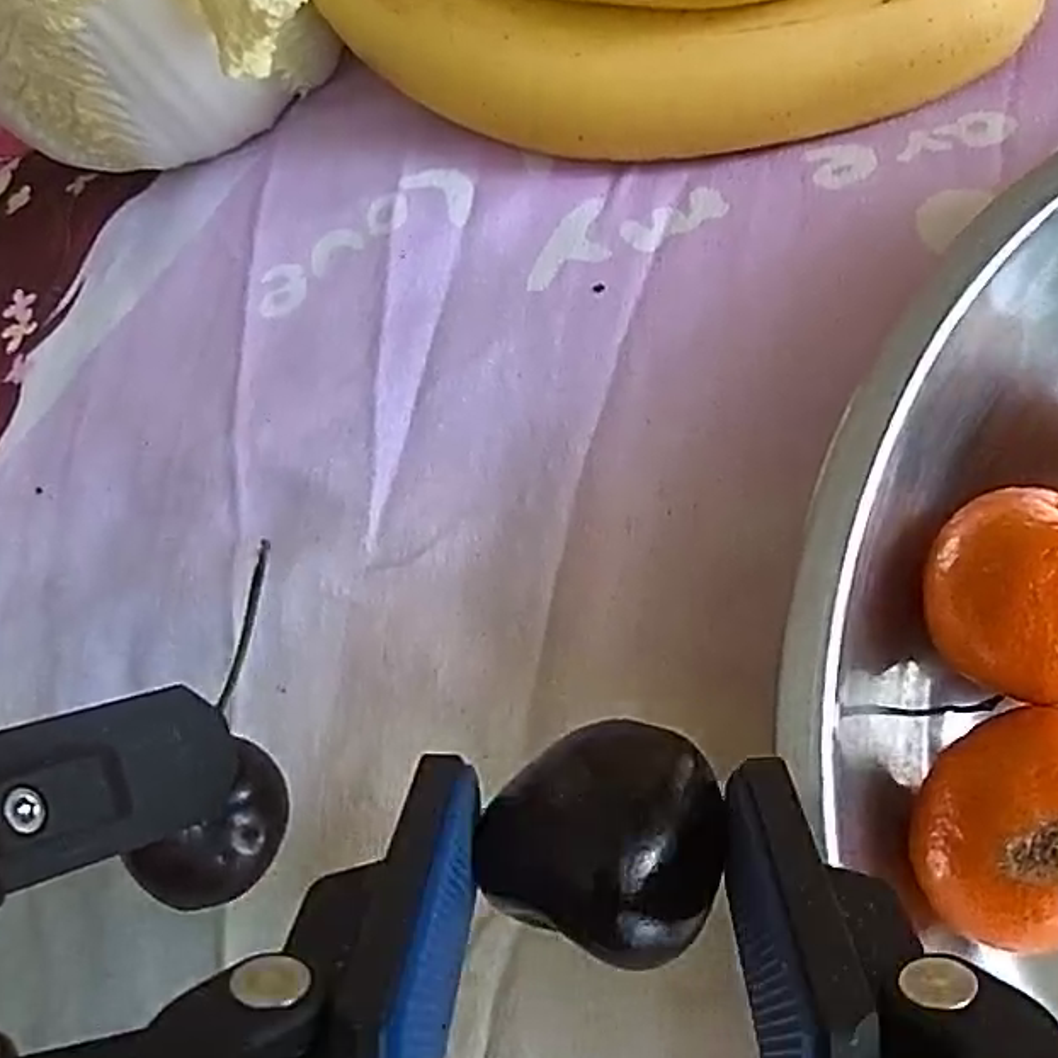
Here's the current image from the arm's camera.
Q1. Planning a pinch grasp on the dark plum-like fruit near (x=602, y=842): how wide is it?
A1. Roughly 2.7 cm

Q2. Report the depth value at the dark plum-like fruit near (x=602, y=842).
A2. Roughly 11.2 cm

